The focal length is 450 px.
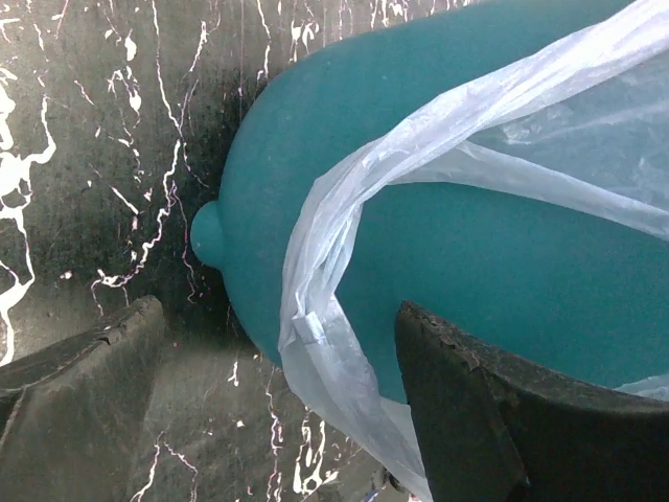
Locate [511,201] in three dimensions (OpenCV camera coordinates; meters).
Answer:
(0.047, -0.013, 0.128)

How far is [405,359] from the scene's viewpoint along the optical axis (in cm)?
13.9

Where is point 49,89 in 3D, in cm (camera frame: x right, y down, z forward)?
(-10.9, -6.2, 16.2)

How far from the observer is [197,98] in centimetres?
22.3

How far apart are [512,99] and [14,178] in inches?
6.59

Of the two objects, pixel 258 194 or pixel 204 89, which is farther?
pixel 204 89

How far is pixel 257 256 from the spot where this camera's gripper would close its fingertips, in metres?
0.049

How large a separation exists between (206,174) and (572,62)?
17.2 cm

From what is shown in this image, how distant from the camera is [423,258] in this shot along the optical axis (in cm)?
13.8

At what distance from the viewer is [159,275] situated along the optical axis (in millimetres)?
215

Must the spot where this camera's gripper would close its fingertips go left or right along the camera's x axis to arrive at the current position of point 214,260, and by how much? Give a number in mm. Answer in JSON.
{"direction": "left", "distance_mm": 43}

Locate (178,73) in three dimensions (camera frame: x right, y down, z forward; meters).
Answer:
(-0.076, -0.086, 0.212)

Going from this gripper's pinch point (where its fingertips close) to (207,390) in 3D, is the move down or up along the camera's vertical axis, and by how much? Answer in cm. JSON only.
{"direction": "down", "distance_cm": 6.1}

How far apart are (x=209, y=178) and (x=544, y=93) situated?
0.166 m

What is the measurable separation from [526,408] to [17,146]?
0.179 meters

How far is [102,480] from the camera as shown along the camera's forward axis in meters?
0.095

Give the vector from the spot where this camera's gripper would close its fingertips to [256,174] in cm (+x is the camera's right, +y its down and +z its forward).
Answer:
(-1.4, -5.2, 4.3)

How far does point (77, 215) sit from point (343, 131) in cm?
11.3

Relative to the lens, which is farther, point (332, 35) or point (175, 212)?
point (332, 35)

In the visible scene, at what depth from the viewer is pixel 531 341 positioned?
13.0 cm

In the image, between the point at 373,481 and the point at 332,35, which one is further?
the point at 373,481

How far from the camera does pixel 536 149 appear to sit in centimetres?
12.4

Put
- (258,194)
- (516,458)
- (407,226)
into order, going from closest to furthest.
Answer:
(516,458) < (407,226) < (258,194)

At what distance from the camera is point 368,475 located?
1.492 ft

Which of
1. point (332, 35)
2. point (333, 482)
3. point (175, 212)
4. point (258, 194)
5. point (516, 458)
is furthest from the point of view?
point (333, 482)

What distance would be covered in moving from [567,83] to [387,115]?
53 mm

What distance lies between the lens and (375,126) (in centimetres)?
15.6
